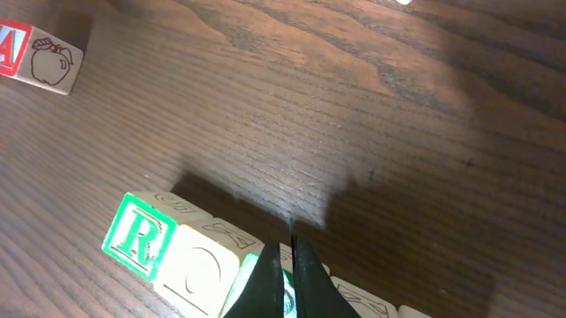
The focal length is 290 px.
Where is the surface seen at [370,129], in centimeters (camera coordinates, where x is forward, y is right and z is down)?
(12.9, 4.0, -1.3)

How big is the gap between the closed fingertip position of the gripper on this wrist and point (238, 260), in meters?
0.020

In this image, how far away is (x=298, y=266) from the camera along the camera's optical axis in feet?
0.236

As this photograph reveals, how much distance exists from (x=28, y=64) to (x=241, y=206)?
0.140m

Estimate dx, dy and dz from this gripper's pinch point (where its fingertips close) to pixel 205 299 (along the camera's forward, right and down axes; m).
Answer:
(0.014, -0.028, 0.019)

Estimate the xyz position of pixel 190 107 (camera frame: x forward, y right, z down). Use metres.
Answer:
(0.155, -0.049, -0.027)

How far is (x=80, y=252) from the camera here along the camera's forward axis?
164 millimetres

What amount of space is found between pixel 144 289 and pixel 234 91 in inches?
4.49

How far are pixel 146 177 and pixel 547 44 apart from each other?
19.4 centimetres

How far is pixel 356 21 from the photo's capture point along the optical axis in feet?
0.448

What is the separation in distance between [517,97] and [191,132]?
149mm

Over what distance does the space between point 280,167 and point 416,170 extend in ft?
0.197

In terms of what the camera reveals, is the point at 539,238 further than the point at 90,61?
No

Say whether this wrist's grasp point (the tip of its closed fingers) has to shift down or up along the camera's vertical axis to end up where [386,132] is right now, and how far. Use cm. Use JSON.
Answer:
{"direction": "up", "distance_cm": 4.6}

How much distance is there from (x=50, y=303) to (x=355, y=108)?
0.661 feet

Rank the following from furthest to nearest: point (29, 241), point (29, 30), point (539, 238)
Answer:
1. point (29, 241)
2. point (29, 30)
3. point (539, 238)

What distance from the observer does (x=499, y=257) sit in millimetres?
110

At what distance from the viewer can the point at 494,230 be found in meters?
0.111

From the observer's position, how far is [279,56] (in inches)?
5.70

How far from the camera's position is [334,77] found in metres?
0.136

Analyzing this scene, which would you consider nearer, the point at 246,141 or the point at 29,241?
the point at 246,141

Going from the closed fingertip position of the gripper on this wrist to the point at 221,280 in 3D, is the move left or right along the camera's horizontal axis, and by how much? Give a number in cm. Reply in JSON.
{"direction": "left", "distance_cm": 2.2}

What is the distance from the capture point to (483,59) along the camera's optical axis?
0.120 metres

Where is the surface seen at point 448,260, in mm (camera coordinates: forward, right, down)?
(114, 68, 41)

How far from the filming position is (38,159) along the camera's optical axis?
181 mm

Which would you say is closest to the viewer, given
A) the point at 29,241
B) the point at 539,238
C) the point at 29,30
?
the point at 539,238
